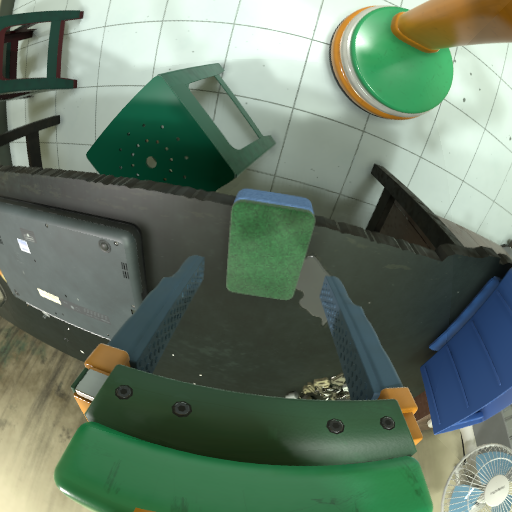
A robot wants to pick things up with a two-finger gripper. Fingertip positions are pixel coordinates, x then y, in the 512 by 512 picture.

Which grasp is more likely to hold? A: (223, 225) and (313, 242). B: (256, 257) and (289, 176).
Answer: A

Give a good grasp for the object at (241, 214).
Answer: [[221, 234], [313, 249]]

